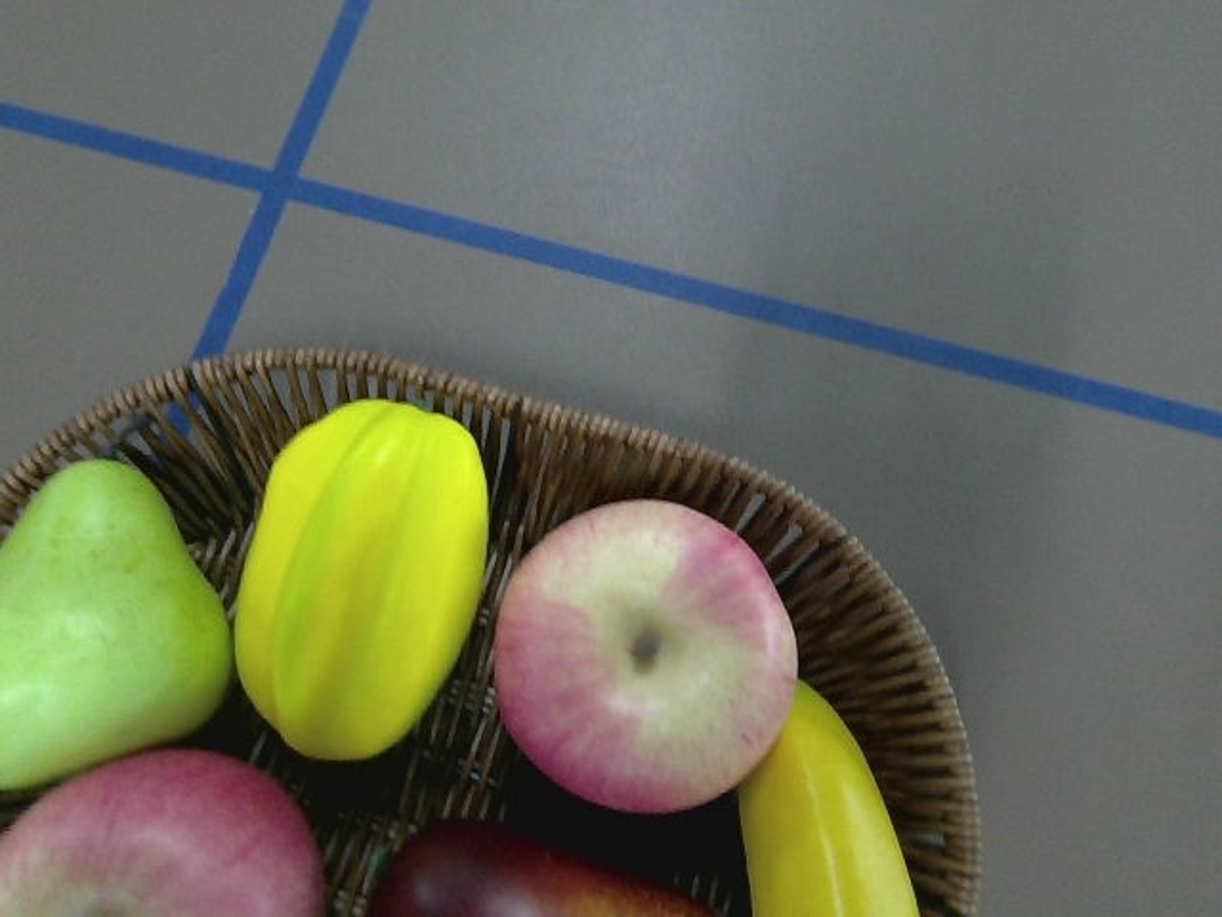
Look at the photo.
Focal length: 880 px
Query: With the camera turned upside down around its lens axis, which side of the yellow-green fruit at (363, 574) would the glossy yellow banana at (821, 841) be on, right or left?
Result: left
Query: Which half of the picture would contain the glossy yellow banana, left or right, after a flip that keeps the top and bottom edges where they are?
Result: left
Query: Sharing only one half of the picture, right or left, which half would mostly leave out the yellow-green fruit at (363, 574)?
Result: right
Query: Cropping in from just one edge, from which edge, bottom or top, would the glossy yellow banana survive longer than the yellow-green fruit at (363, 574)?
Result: top
